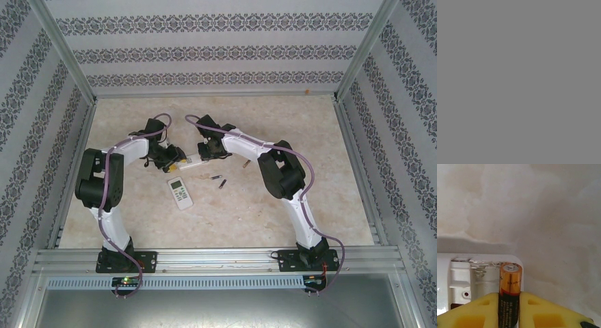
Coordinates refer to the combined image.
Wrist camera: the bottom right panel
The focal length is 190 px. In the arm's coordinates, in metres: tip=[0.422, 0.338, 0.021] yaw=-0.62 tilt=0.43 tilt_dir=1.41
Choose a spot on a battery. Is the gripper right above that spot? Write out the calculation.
Battery: pixel (510, 280)
Spot straight below the gripper: (508, 302)
Gap right in the picture ≈ 0.002 m
Gap up in the picture ≈ 0.015 m
Picture right, in the arm's axes = (cos(yaw), sin(yaw)) = (cos(-0.62), sin(-0.62)) = (0.814, -0.581)
Picture up, in the arm's axes = (-sin(yaw), cos(yaw)) = (0.581, 0.814)
Move = gap right × picture right + gap up × picture up = 0.002 × (0.814, -0.581) + 0.015 × (0.581, 0.814) = (0.010, 0.011) m
New position = tip + move = (0.422, 0.338) + (0.010, 0.011) = (0.432, 0.349) m
Length of the move = √(0.010² + 0.011²) = 0.015 m
Lined up (within 0.02 m)? 0.015 < 0.02, so yes
